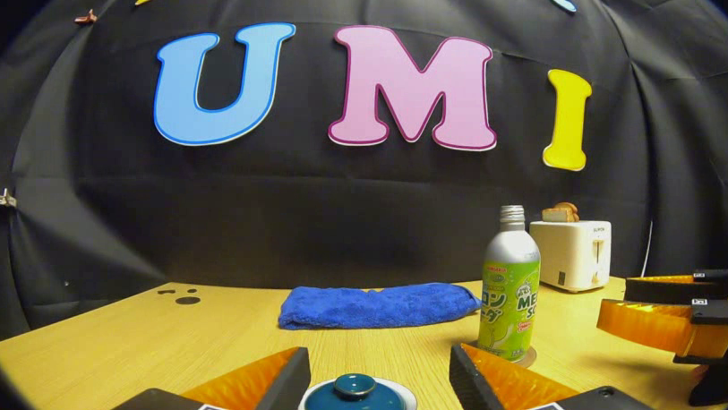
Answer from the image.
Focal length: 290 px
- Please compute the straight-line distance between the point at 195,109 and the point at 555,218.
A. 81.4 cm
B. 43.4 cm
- A.
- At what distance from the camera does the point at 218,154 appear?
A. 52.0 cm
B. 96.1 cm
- A.
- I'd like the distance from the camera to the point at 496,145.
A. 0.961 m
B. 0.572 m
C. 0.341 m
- B.
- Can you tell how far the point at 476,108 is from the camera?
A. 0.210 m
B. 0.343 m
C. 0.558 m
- C.
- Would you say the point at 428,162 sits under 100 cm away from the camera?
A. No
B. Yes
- B.
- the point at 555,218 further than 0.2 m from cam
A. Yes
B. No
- A.
